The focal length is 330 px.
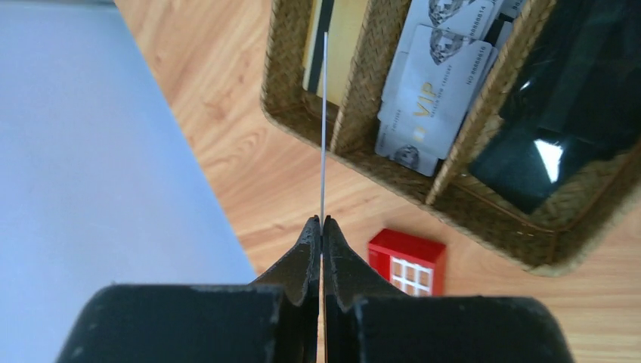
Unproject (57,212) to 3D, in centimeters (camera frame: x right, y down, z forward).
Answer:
(-34.6, 3.6, 41.6)

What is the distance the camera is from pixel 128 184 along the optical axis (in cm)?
47.8

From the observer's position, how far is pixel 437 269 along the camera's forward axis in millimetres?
282

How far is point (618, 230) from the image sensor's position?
21.2cm

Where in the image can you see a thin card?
(323, 128)

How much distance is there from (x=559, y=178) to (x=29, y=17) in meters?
0.668

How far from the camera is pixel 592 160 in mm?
203

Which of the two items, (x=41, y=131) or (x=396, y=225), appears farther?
(x=41, y=131)

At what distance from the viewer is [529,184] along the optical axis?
22.8 cm

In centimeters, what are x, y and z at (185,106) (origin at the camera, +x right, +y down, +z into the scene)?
(-20.5, -11.4, 47.3)

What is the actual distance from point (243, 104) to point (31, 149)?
0.287 metres

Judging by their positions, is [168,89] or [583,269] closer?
[583,269]

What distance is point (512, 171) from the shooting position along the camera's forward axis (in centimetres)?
23.2

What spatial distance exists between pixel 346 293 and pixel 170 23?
1.571ft

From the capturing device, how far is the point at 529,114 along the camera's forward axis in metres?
0.213

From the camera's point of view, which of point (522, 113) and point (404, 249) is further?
point (404, 249)

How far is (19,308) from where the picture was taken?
370 millimetres

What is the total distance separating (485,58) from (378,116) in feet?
0.305
